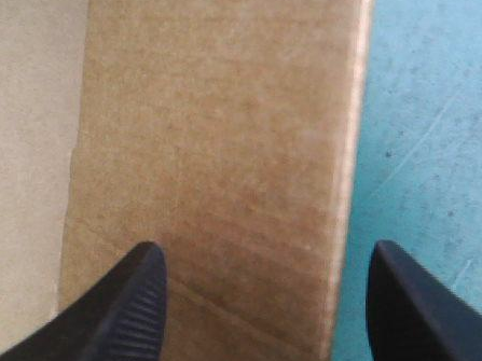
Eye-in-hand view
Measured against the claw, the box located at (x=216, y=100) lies left.
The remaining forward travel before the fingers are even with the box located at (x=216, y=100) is 1.4 cm.
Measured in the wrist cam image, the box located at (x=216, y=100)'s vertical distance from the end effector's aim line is 3.9 cm up.
